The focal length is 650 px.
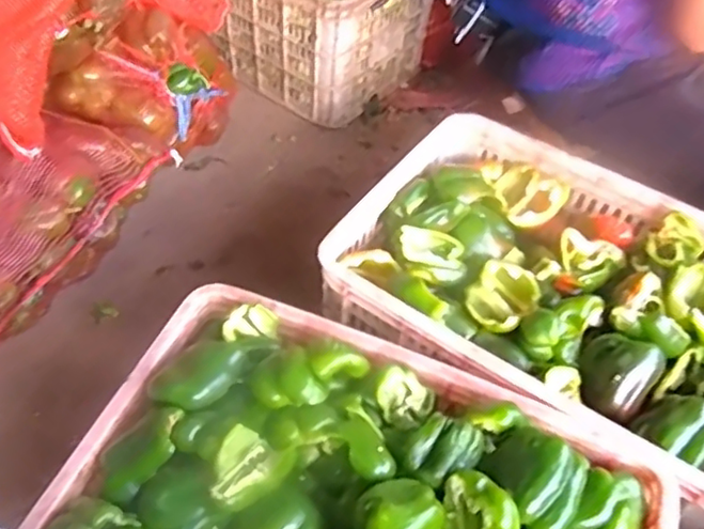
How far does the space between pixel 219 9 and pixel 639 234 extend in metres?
0.842

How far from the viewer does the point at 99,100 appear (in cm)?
107.9

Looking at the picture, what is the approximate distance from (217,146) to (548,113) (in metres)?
0.630

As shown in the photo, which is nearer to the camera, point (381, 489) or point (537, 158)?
point (381, 489)

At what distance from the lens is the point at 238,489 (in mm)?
555

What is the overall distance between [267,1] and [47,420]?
0.837 meters

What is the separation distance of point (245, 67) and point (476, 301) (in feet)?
2.826

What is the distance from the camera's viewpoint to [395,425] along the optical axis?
0.638m

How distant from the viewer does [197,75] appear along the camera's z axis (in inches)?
45.94

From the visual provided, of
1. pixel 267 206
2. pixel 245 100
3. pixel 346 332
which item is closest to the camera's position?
pixel 346 332

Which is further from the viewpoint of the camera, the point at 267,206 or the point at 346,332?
the point at 267,206

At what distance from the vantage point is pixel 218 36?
4.430 feet

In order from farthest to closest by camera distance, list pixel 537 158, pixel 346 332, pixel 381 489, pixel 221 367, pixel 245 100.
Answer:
pixel 245 100
pixel 537 158
pixel 346 332
pixel 221 367
pixel 381 489

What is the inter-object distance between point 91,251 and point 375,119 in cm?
65.7

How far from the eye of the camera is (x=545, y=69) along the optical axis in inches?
36.67

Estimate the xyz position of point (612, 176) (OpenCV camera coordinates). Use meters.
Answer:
(0.330, -0.112, 0.864)

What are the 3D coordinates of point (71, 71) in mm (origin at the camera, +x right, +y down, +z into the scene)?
(-454, -313, 1016)

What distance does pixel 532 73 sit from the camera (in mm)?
941

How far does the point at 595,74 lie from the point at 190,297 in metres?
0.610

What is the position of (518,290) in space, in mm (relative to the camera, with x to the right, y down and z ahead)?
(193, 30, 785)

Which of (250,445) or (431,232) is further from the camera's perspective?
(431,232)

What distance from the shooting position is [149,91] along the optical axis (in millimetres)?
1109

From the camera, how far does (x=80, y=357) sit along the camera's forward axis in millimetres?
945
